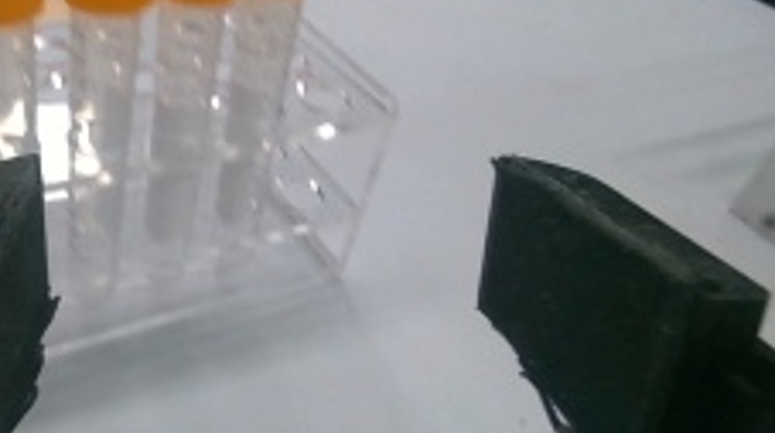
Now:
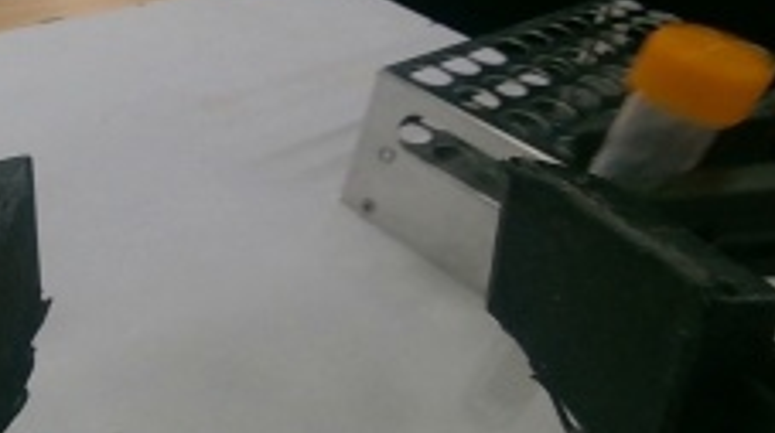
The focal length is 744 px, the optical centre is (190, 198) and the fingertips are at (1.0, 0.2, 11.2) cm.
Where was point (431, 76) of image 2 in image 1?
out of view
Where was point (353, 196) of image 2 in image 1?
[751, 207]
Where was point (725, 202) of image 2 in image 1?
out of view
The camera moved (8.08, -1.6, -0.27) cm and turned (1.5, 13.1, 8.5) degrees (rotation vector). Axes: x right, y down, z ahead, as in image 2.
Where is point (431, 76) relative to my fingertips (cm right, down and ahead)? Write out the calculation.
In image 1: out of view, so can't triangulate
Estimated depth ~ 32.9 cm
Right of the camera = (x - centre x) * depth / focal length = (431 - 190) * 32.9 / 744 = 10.7 cm
Down from the camera = (y - centre y) * depth / focal length = (76 - 198) * 32.9 / 744 = -5.4 cm
From the fingertips = (right, down, depth) - fingertips = (10.7, -5.4, 32.9) - (1.0, 0.2, 11.2) = (9.7, -5.6, 21.7) cm
Would the fingertips close on that exact spot? no
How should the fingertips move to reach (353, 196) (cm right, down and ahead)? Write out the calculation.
In image 1: (751, 207)
Lens distortion: small
Without the rotation = (751, 207) rotated by (-1.5, -13.1, -8.5) degrees = (518, 163)
Shift in x = 518 - 353 = 165 px
Pixels from centre = 518 - 190 = 328 px
Depth = (focal length * move right - pixels from centre * move ahead) / shift = (744 * 8.08 - 328 * (-0.27)) / 165 = (6011.52 - (-88.56)) / 165 = 6100.08 / 165 = 37.0 cm
Right of the camera = (x - centre x) * depth / focal length = (353 - 190) * 37.0 / 744 = 8.1 cm
Down from the camera = (y - centre y) * depth / focal length = (196 - 198) * 37.0 / 744 = -0.1 cm
From the fingertips = (right, down, depth) - fingertips = (8.1, -0.1, 37.0) - (1.0, 0.2, 11.2) = (7.1, -0.3, 25.8) cm
Would the fingertips close on that exact spot? no
